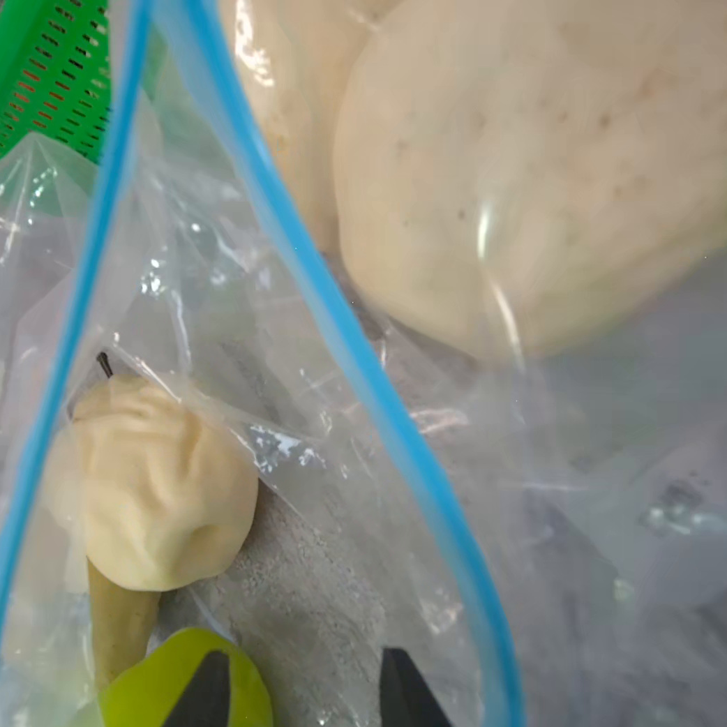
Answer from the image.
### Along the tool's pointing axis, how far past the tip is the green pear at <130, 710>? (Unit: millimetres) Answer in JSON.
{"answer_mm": 20}

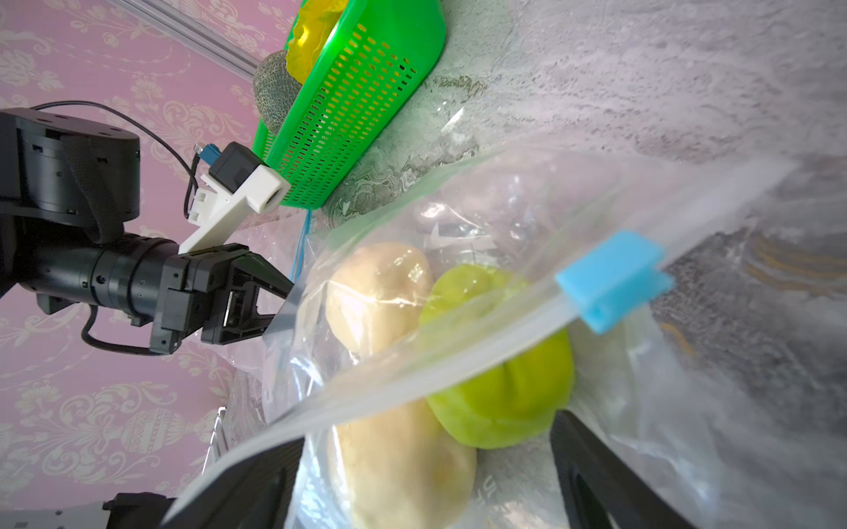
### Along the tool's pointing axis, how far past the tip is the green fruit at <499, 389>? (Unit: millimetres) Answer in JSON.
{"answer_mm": 17}

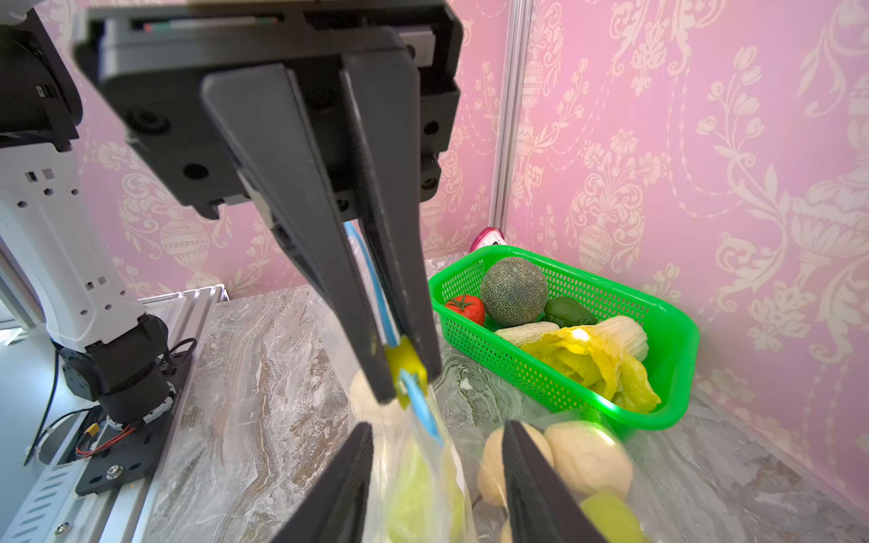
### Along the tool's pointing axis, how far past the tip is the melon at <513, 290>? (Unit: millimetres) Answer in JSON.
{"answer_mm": 379}

